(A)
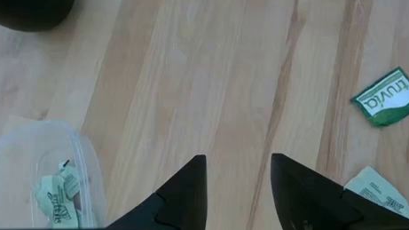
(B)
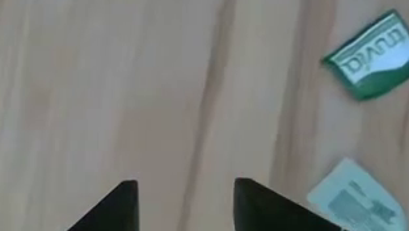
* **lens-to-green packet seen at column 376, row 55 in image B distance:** 26.4 centimeters
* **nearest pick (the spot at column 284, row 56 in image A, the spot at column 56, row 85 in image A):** the spot at column 284, row 56 in image A
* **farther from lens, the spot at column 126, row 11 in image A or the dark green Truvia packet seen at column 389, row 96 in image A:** the spot at column 126, row 11 in image A
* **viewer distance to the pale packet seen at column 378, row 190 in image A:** 23.2 centimeters
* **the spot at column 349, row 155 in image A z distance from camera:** 24.4 centimeters
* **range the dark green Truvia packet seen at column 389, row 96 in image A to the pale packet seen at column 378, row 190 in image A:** 8.1 centimeters
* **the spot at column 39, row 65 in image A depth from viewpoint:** 32.7 centimeters
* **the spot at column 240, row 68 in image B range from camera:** 26.3 centimeters
